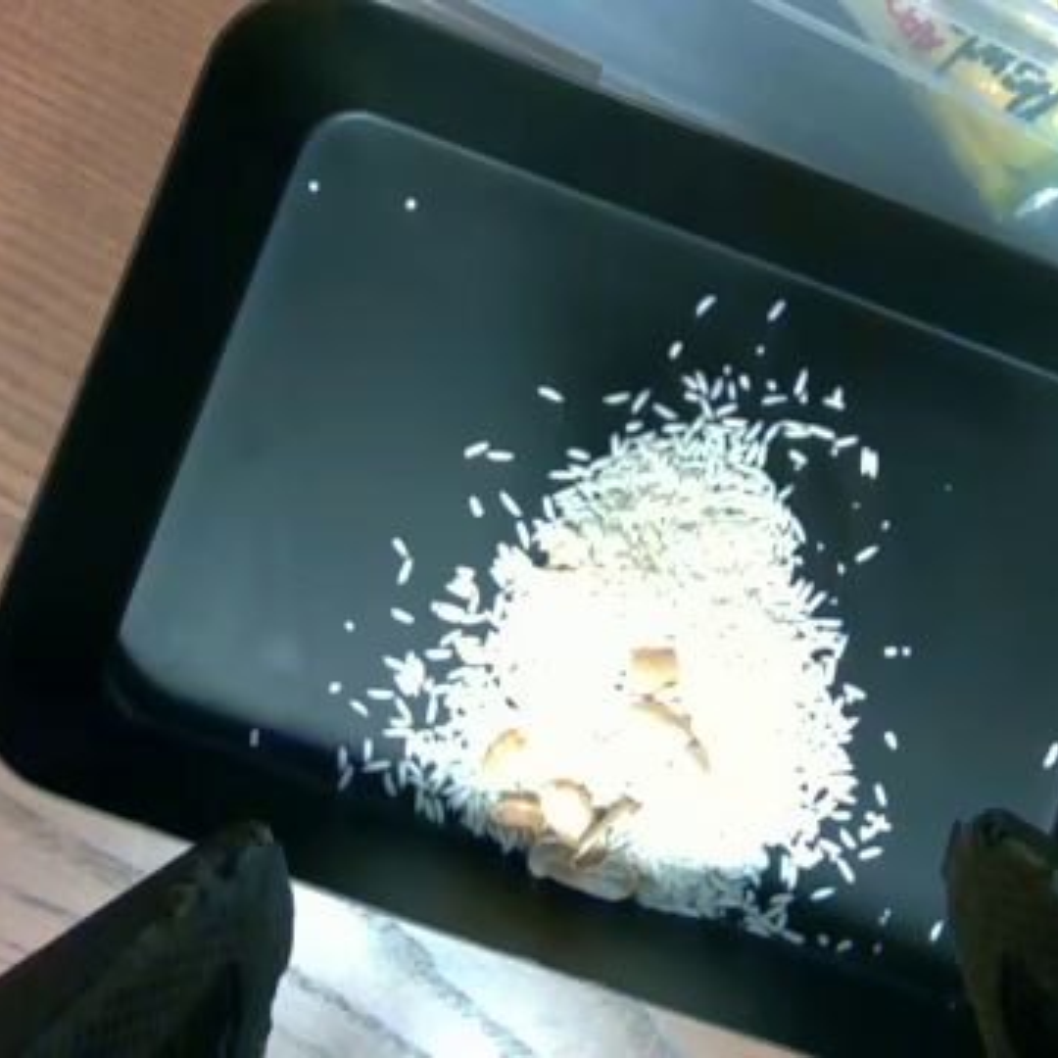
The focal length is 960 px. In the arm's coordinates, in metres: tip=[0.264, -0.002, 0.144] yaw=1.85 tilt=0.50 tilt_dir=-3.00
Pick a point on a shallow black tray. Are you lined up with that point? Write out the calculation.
Shallow black tray: pixel (233, 489)
Where the gripper would land: (561, 686)
Gap right in the image ≈ -0.084 m
Gap up in the image ≈ 0.048 m
Image right, in the arm's axes = (cos(yaw), sin(yaw)) = (cos(1.85), sin(1.85)) = (-0.276, 0.961)
Image up, in the arm's axes = (-sin(yaw), cos(yaw)) = (-0.961, -0.276)
Move = gap right · image right + gap up · image up = -0.084 · (-0.276, 0.961) + 0.048 · (-0.961, -0.276) = (-0.023, -0.094) m
Goal = tip + move = (0.264, -0.002) + (-0.023, -0.094) = (0.241, -0.096) m
Length of the move = √((-0.023)² + (-0.094)²) = 0.097 m
Lined up (within 0.02 m)? 0.097 ≥ 0.02, so no
